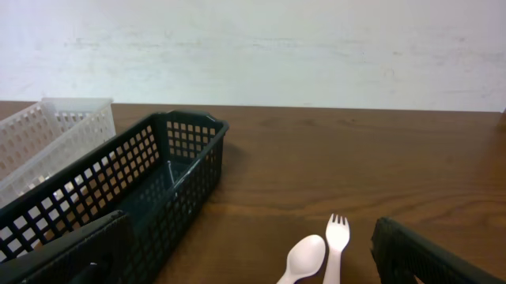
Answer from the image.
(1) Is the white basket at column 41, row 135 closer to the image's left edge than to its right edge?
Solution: yes
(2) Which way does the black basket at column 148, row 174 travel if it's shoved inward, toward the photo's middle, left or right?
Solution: right
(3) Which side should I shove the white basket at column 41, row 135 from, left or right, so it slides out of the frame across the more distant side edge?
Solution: left
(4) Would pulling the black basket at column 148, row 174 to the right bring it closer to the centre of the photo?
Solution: yes
